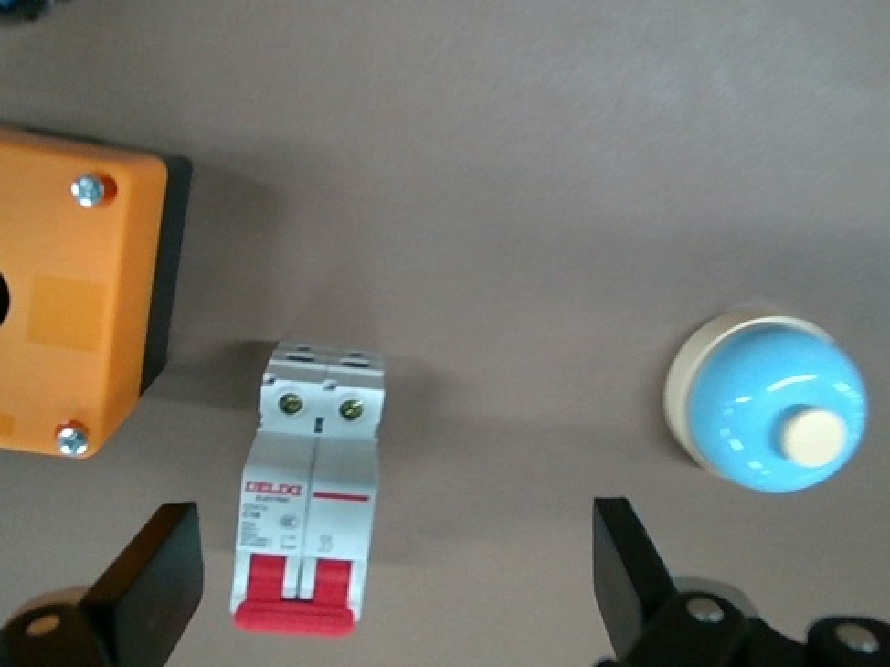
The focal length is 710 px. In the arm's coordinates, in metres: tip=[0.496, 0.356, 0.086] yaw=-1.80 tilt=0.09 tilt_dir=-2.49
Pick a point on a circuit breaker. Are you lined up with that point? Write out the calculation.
Circuit breaker: pixel (306, 492)
Going straight down, the gripper lands at: (393, 386)
Offset right in the picture ≈ -0.024 m
Offset up in the picture ≈ -0.004 m
Picture right, in the arm's axes = (cos(yaw), sin(yaw)) = (cos(-1.80), sin(-1.80)) = (-0.227, -0.974)
Picture up, in the arm's axes = (-sin(yaw), cos(yaw)) = (0.974, -0.227)
Move = offset right * picture right + offset up * picture up = -0.024 * (-0.227, -0.974) + (-0.004) * (0.974, -0.227) = (0.002, 0.024) m
New position = tip + move = (0.496, 0.356) + (0.002, 0.024) = (0.498, 0.380) m
Length of the move = sqrt(0.002^2 + 0.024^2) = 0.024 m
Lined up (within 0.02 m)? 0.024 >= 0.02, so no
